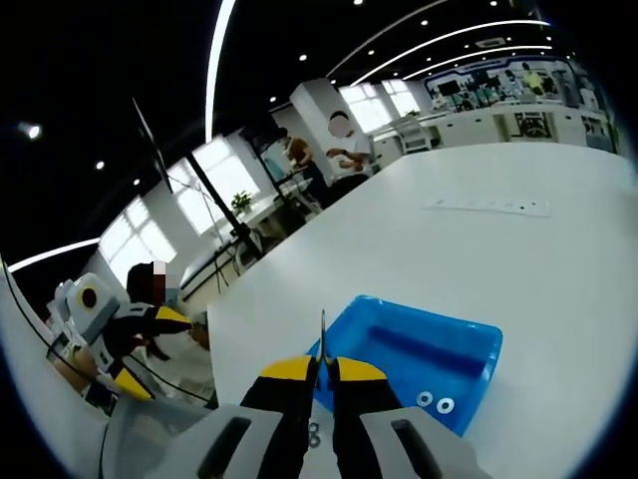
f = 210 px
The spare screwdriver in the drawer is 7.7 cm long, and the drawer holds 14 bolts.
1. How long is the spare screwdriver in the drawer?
7.7 cm
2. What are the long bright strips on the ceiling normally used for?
Lighting the room
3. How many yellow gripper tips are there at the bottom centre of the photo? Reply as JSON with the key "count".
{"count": 2}
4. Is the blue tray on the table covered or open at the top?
The blue tray is open at the top.
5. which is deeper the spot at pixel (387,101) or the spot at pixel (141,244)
the spot at pixel (387,101)
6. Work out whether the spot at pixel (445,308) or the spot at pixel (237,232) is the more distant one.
the spot at pixel (237,232)
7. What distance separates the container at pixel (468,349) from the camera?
0.15 meters
